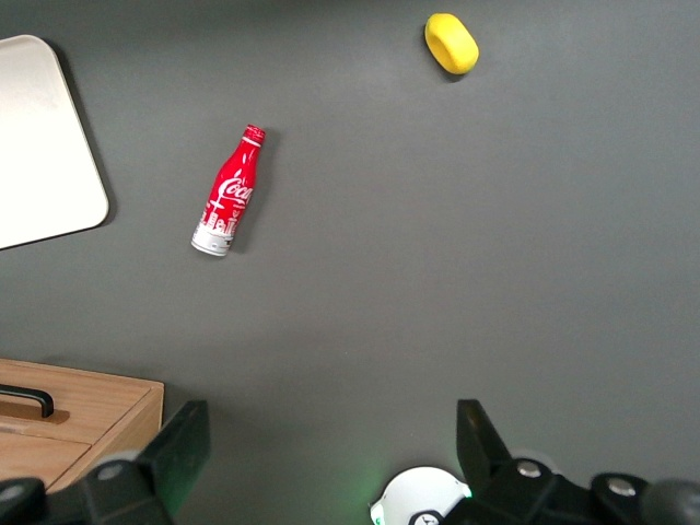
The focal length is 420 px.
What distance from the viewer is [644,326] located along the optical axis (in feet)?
2.221

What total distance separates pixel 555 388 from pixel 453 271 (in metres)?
0.271

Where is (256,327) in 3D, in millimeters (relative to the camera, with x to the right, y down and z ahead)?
(-157, 103, 669)

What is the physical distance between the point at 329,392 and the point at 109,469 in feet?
2.035

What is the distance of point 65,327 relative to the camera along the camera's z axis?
0.665 m

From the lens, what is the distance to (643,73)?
0.596 metres

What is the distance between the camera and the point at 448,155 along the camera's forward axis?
61.7 cm

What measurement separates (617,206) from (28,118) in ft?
2.866

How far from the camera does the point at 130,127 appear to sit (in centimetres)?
60.3

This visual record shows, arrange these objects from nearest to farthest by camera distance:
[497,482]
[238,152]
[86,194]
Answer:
1. [497,482]
2. [238,152]
3. [86,194]

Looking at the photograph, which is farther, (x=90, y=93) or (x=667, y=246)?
(x=667, y=246)

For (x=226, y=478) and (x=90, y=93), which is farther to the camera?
(x=226, y=478)

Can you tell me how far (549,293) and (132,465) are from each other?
2.192ft

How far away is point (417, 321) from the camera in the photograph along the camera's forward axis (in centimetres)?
67.0

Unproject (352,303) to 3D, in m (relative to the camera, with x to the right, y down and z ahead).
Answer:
(-0.004, 0.064, 0.663)

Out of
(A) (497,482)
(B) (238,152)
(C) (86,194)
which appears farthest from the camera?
(C) (86,194)

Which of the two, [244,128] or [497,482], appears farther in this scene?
[244,128]

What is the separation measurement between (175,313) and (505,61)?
0.619m

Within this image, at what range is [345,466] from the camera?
72.4 centimetres

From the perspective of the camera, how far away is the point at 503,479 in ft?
0.302

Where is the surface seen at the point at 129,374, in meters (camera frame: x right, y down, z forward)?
(-0.369, 0.183, 0.684)

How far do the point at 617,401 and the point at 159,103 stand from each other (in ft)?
2.837

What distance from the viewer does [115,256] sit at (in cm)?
64.2
